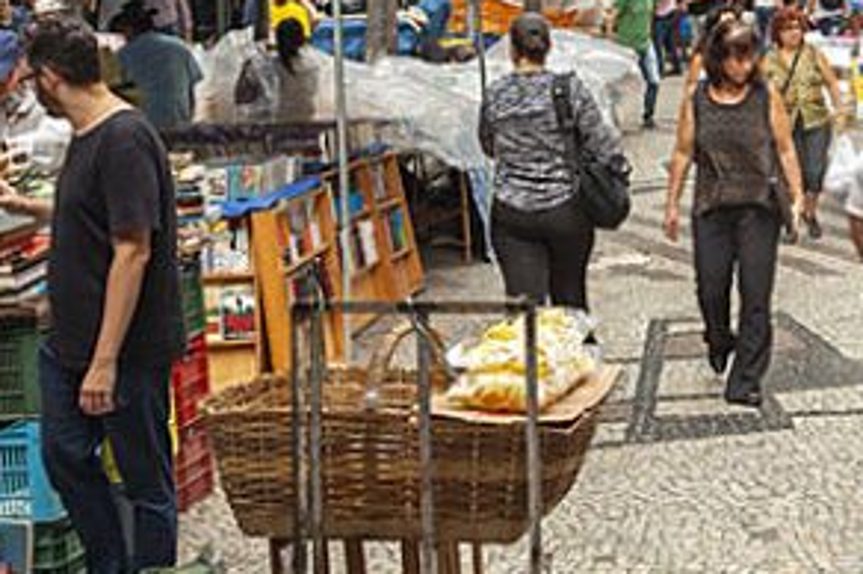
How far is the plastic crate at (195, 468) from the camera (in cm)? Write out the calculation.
Edge pixels: (186, 424), (191, 510)
Real size ≈ 33.3 cm
Apparent size = √((191 - 186)² + (510 - 424)²) = 86 px
Focal length ≈ 2500 px
Distance = focal length × real size / apparent size = 2500 × 33.3 / 86 = 968.0 cm
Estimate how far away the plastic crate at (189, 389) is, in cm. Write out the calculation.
Edge pixels: (191, 337), (191, 427)
Real size ≈ 35.7 cm
Apparent size = 427 - 337 = 90 px
Distance = focal length × real size / apparent size = 2500 × 35.7 / 90 = 991.7 cm
